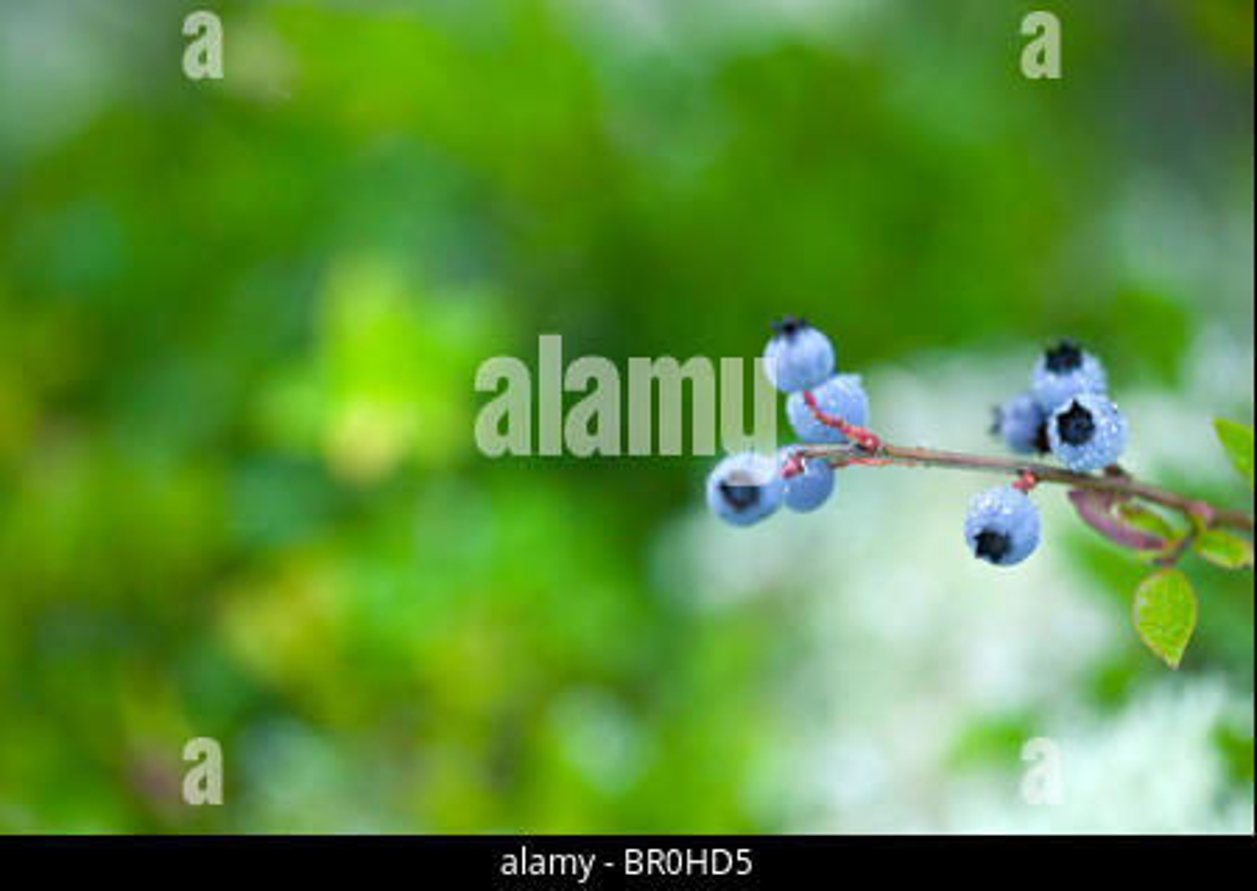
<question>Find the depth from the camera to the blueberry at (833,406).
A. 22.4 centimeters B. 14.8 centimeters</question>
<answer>A.</answer>
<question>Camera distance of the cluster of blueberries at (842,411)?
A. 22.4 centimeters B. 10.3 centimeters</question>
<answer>A.</answer>
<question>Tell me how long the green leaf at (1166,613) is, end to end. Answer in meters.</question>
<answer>0.011 meters</answer>
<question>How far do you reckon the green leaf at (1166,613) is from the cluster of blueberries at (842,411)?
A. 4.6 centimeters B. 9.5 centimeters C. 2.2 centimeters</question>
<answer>A.</answer>
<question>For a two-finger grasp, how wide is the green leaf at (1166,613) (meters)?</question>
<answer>0.007 meters</answer>
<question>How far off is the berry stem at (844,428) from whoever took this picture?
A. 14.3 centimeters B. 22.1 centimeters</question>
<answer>B.</answer>
